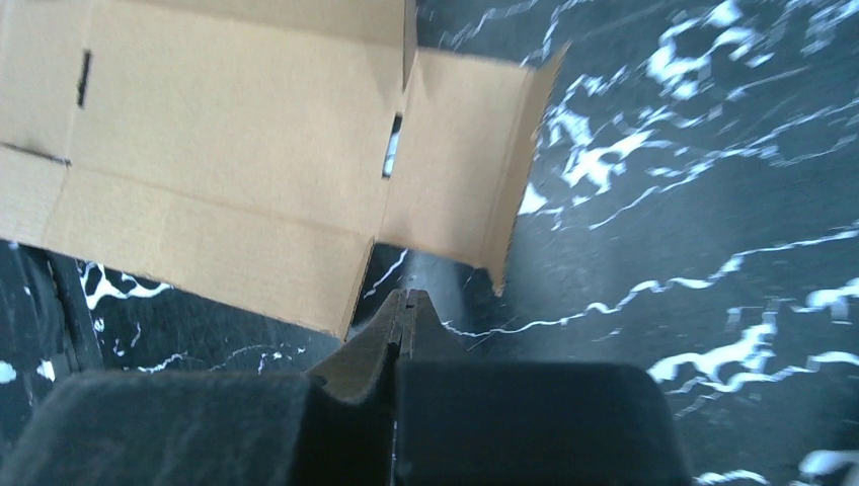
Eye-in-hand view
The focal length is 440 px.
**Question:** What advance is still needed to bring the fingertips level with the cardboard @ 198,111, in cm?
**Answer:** Approx. 12 centimeters.

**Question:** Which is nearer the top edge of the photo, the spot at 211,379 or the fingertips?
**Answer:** The fingertips are closer to the top edge than the spot at 211,379.

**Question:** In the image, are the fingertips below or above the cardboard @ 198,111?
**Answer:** The fingertips appear below the cardboard @ 198,111 in the image.

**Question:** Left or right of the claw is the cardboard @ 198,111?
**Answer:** Going by the photo, left.

